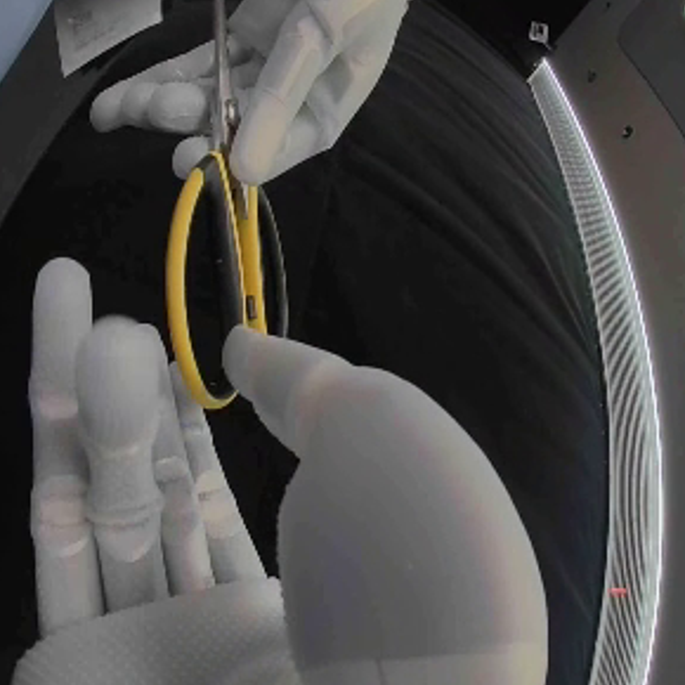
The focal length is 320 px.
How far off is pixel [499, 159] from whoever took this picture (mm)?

~1200 millimetres

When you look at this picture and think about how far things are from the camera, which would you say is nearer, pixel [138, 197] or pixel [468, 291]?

Pixel [138, 197]

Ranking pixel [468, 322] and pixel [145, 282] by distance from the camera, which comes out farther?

Pixel [468, 322]

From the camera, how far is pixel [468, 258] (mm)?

~893 millimetres

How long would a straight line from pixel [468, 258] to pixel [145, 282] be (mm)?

~815 millimetres

